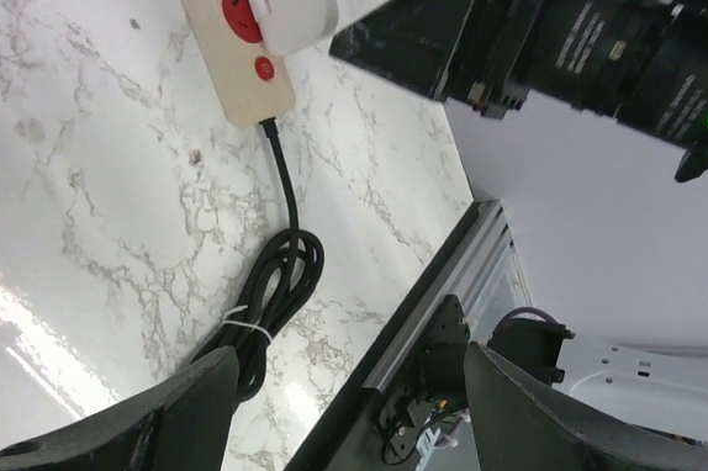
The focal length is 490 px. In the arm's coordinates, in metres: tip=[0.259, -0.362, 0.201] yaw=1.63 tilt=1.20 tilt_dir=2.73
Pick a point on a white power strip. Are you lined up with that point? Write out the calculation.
White power strip: at (252, 80)
Going straight down, the gripper lands at: (97, 354)
Error right in the image ~ 0.077 m
Error up in the image ~ 0.183 m
Image right, in the arm's axes = (cos(yaw), sin(yaw)) = (cos(1.63), sin(1.63)) = (-0.059, 0.998)
Image up, in the arm's axes = (-sin(yaw), cos(yaw)) = (-0.998, -0.059)
Move = error right * image right + error up * image up = 0.077 * (-0.059, 0.998) + 0.183 * (-0.998, -0.059) = (-0.187, 0.066) m
Goal = tip + move = (0.259, -0.362) + (-0.187, 0.066) = (0.072, -0.296) m
Length of the move = sqrt((-0.187)**2 + 0.066**2) = 0.198 m
Lined up (within 0.02 m)? 0.198 >= 0.02, so no
